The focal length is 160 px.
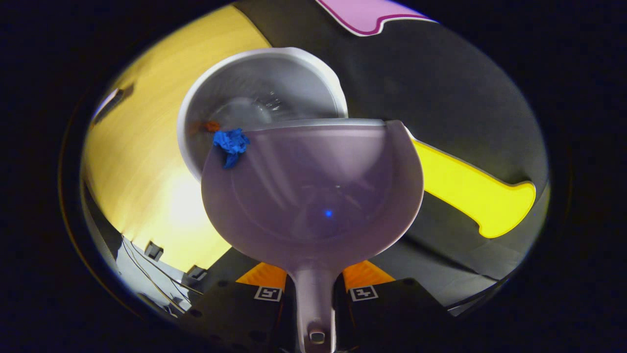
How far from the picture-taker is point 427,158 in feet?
0.618

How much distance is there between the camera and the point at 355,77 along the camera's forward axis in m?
0.179

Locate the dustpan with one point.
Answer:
[313, 196]

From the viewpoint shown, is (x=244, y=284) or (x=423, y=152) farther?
(x=423, y=152)

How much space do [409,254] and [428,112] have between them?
47.6cm

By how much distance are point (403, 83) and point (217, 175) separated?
0.249m

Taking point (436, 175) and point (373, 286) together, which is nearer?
point (373, 286)

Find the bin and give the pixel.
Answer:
(264, 93)

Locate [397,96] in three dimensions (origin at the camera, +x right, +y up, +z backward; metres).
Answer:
(0.110, 0.126, -0.160)

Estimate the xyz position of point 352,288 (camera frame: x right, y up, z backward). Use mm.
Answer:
(22, -69, -67)

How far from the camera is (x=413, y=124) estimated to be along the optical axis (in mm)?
175

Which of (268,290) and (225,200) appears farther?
(225,200)

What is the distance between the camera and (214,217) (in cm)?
11.4

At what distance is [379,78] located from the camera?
0.154 metres

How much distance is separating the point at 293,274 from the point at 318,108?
0.867 feet

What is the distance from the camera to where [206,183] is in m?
0.126

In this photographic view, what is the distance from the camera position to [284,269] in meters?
0.095

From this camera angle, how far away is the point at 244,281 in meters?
0.076

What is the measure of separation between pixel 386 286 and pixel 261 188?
15.9 cm
